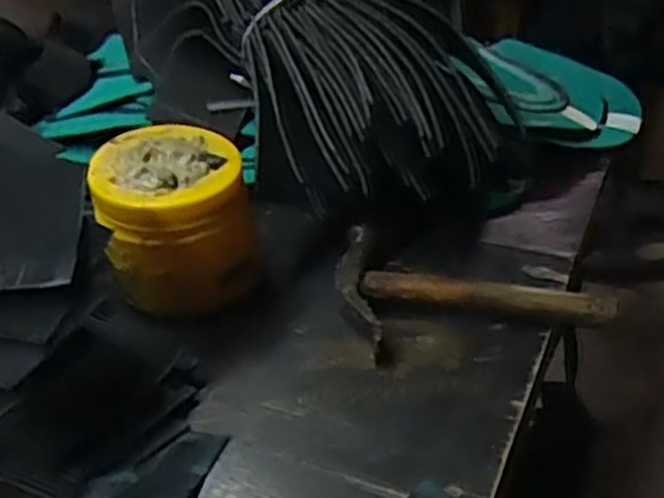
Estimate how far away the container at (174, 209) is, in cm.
52.1
